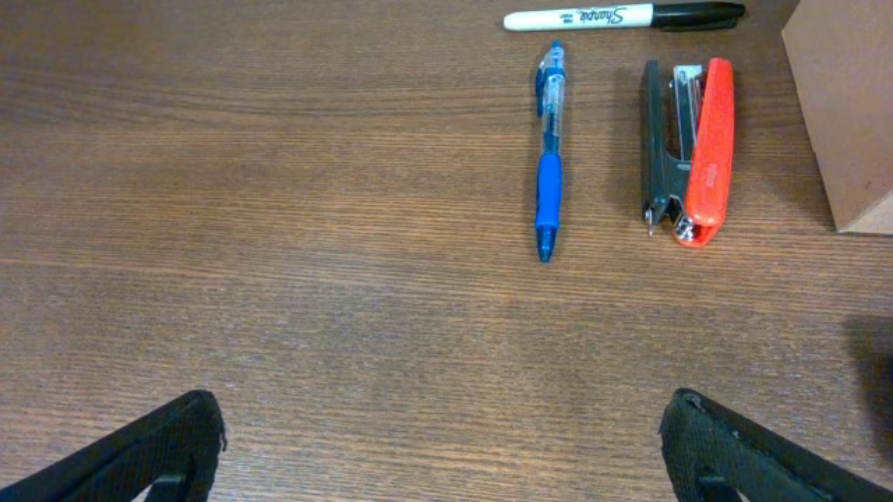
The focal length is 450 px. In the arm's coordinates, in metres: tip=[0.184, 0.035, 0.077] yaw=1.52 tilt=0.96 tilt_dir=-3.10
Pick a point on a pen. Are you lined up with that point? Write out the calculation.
Pen: pixel (547, 168)
Where the gripper would land if lowered straight down: (473, 451)
Offset right in the picture ≈ 0.039 m
Offset up in the picture ≈ 0.125 m
Picture right, in the arm's axes = (cos(yaw), sin(yaw)) = (cos(1.52), sin(1.52)) = (0.051, 0.999)
Picture up, in the arm's axes = (-sin(yaw), cos(yaw)) = (-0.999, 0.051)
Move = offset right × picture right + offset up × picture up = 0.039 × (0.051, 0.999) + 0.125 × (-0.999, 0.051) = (-0.123, 0.045) m
New position = tip + move = (0.184, 0.035) + (-0.123, 0.045) = (0.061, 0.080) m
Distance to move = √((-0.123)² + 0.045²) = 0.131 m
Lined up (within 0.02 m)? 0.131 ≥ 0.02, so no
